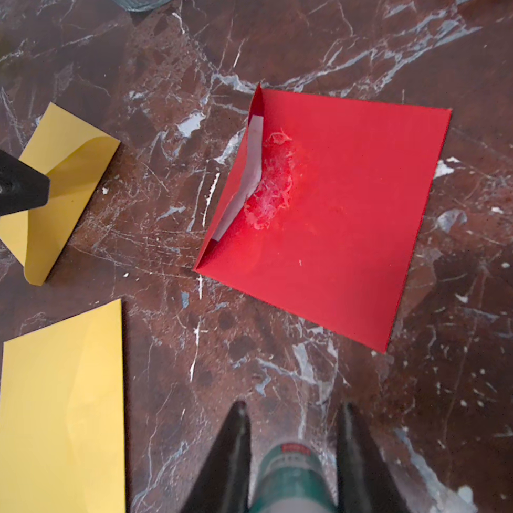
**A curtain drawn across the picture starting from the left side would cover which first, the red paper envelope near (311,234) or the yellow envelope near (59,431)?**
the yellow envelope

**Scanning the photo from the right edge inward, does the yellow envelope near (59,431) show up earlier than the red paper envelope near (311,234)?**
no

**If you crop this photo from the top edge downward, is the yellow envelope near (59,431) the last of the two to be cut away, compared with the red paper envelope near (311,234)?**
yes

